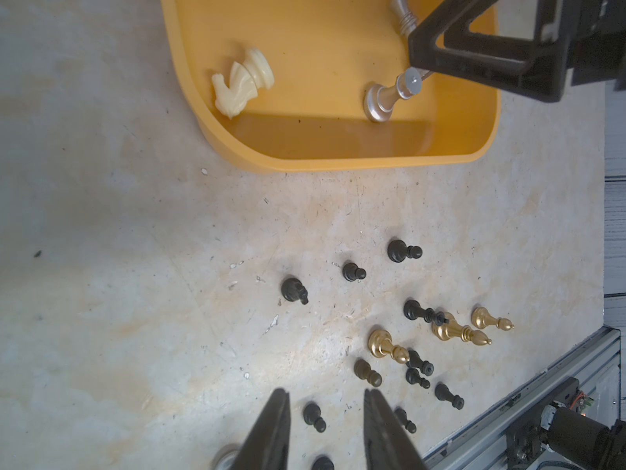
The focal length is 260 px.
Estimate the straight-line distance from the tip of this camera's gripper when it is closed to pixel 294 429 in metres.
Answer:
0.15

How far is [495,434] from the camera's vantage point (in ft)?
1.10

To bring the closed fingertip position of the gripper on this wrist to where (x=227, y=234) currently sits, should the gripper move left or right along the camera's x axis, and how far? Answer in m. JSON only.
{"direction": "left", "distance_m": 0.062}

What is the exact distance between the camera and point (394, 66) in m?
0.25

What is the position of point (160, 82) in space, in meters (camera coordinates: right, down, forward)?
(-0.096, -0.090, 0.171)

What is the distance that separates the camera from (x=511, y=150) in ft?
1.12

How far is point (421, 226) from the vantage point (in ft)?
0.90

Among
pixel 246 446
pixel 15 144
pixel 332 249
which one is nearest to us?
pixel 246 446

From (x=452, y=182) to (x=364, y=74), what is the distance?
0.479 ft

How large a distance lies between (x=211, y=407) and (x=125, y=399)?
0.175ft

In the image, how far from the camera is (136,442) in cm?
16.5

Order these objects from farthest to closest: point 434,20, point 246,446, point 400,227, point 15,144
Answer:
point 400,227 → point 434,20 → point 15,144 → point 246,446

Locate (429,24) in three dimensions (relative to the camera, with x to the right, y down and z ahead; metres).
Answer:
(0.071, -0.120, 0.164)

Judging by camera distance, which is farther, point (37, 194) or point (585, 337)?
point (585, 337)

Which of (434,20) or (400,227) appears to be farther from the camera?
(400,227)

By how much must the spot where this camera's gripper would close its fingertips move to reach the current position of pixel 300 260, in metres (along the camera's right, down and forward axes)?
(-0.011, -0.034, 0.121)

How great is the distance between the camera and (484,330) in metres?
0.32

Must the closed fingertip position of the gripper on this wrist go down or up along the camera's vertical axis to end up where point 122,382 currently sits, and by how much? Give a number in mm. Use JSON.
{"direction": "down", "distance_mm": 32}

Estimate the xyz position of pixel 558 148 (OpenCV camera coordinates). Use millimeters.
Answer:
(369, -122, 394)

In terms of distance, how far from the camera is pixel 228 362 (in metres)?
0.19

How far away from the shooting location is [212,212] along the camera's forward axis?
185mm

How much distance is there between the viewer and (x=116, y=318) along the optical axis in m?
0.16

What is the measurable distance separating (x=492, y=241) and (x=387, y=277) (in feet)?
0.57

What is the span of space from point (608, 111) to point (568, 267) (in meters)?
0.30

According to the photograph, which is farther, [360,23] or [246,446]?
[360,23]

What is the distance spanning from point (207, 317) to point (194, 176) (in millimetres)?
91

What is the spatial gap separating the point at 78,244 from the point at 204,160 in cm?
8.6
